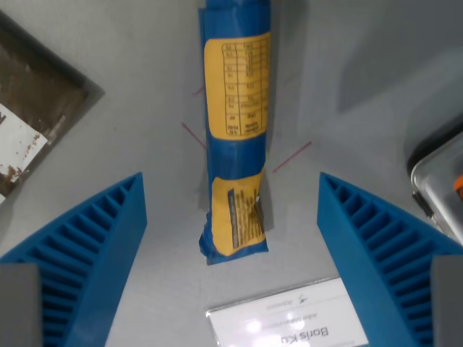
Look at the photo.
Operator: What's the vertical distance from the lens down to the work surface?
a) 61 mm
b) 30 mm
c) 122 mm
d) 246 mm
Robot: d
